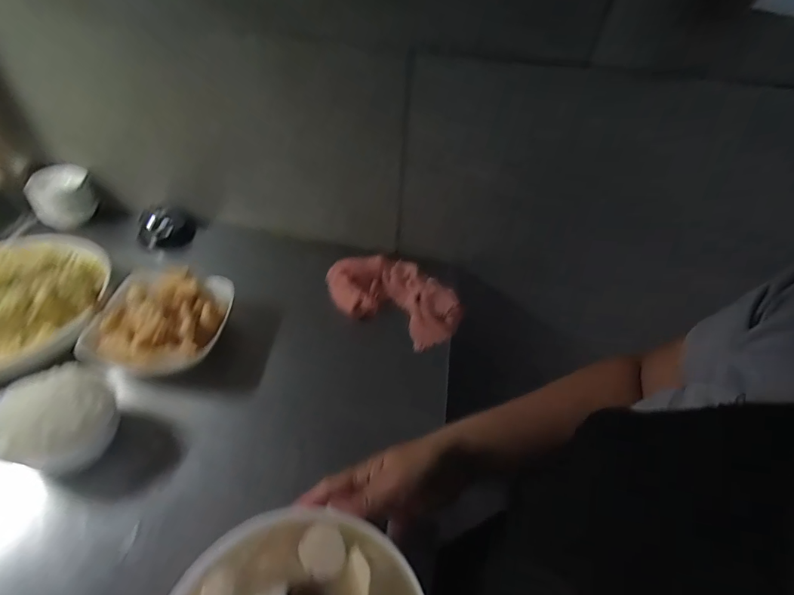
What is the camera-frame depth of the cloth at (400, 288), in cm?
61.4
